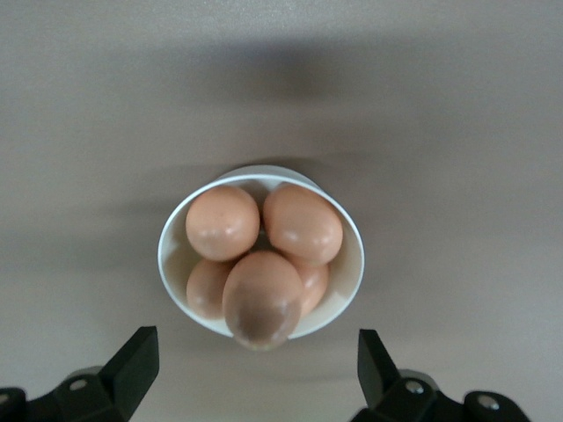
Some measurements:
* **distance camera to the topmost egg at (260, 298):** 7.1 inches.
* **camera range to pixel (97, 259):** 9.9 inches.
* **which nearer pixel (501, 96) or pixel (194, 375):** Pixel (501, 96).
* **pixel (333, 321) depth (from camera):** 11.2 inches.
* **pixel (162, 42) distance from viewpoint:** 7.3 inches.
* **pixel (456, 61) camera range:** 7.5 inches.
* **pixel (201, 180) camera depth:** 8.8 inches.
